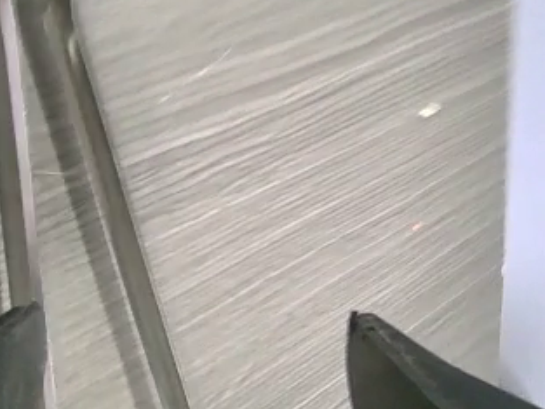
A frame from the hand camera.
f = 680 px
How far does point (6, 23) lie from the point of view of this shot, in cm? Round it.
Estimated at 17 cm.

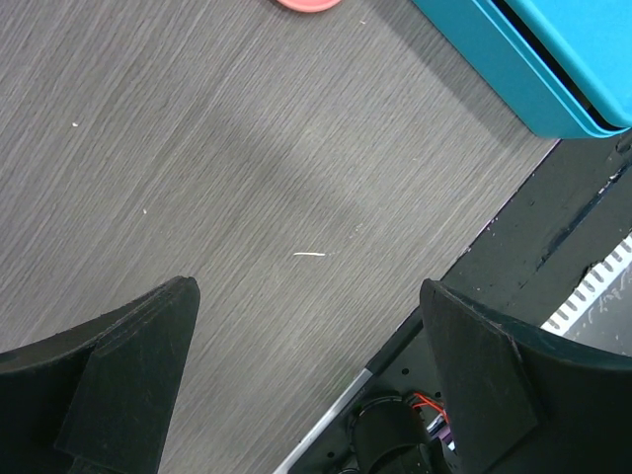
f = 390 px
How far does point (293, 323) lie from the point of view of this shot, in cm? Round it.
Estimated at 31 cm.

